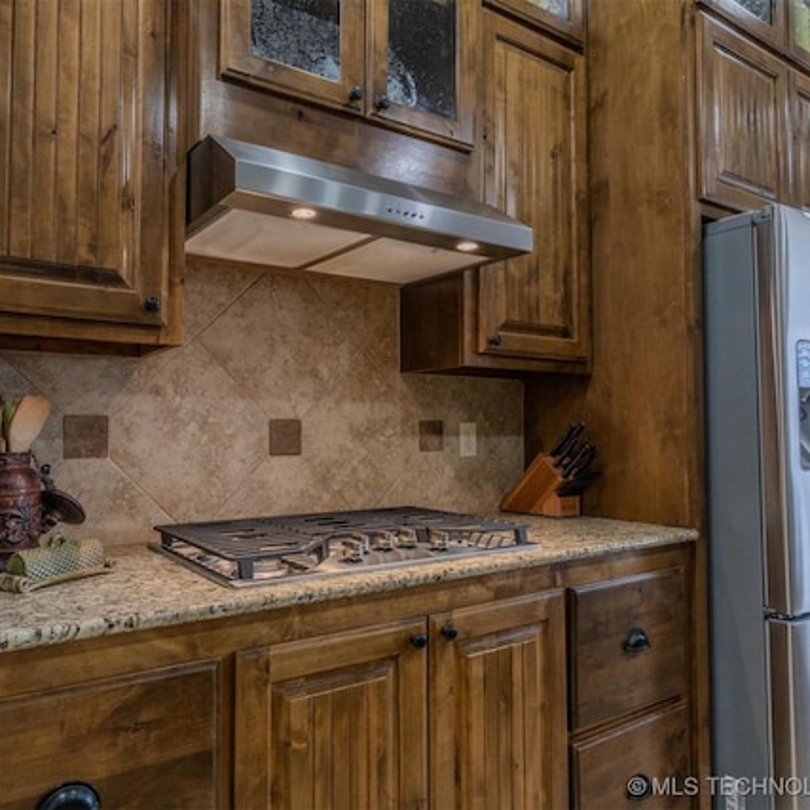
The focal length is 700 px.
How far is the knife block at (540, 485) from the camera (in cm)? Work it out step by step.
Edges: (501, 504), (580, 503)
Physical size ≈ 25.0 cm
Apparent size = sqrt((580 - 501)^2 + (504 - 503)^2) = 79 px
Distance from the camera = focal length * physical size / apparent size = 700 * 25.0 / 79 = 221.5 cm
